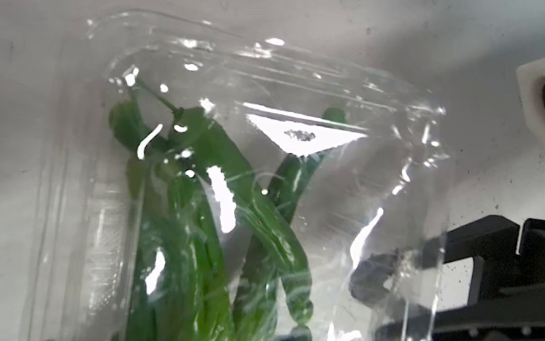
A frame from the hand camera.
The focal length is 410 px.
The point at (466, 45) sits 27.7 cm from the camera.
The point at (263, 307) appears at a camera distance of 17.2 cm.
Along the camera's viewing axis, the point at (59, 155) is 15.3 cm out.
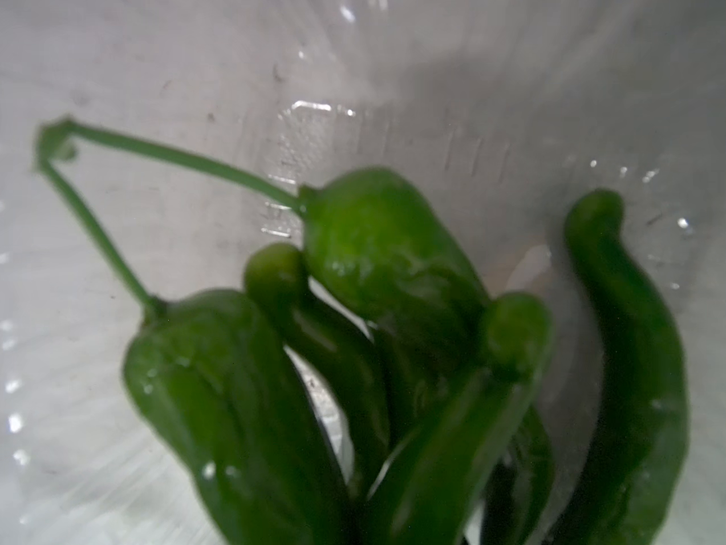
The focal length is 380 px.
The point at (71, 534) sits 13.2 cm from the camera.
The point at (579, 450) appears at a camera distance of 9.3 cm.
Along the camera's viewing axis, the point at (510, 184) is 8.5 cm out.
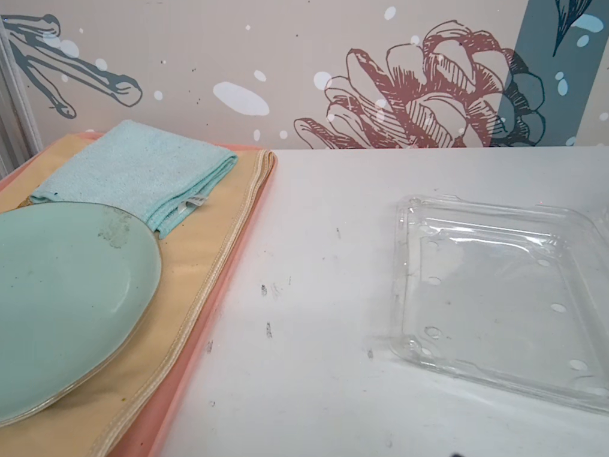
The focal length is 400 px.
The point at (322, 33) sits 43.5 cm from the camera.
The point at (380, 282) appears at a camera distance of 30.5 cm.
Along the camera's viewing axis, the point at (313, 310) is 27.8 cm out.
